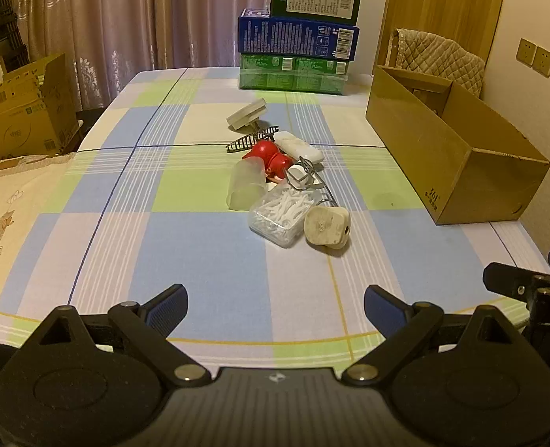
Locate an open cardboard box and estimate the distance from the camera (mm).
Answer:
[454, 151], 323 mm

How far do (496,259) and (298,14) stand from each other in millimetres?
619

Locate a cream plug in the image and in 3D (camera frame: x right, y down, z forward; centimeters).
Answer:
(326, 227), at (5.7, 0.4, 32.5)

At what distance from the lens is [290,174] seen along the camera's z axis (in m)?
0.41

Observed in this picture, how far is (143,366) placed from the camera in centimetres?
5.9

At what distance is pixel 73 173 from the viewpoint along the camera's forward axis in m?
0.42

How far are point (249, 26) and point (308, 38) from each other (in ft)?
0.45

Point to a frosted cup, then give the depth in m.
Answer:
(246,187), 0.375 m

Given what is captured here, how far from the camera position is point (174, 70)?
0.76m

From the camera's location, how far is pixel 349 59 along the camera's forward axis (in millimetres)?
618

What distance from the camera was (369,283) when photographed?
0.31 metres

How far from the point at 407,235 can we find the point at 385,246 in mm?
43

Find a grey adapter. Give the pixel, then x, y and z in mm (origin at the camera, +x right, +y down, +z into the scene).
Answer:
[247,114], at (-48, -188, 485)

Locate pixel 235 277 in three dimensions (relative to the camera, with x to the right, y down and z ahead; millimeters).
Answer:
(-42, 57, 309)

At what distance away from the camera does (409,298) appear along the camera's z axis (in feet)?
0.98

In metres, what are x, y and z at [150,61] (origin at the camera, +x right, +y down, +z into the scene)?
(-0.717, -0.924, 1.393)

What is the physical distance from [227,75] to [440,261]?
2.290 ft

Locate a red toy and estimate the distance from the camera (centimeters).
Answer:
(270,157), 41.6 centimeters

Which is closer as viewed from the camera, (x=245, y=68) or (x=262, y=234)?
(x=262, y=234)

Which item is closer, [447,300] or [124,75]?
[447,300]

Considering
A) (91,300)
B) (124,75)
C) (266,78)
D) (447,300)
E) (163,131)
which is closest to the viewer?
(91,300)

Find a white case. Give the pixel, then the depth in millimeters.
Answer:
(298,146), 458 millimeters

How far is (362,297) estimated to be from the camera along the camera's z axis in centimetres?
29.8
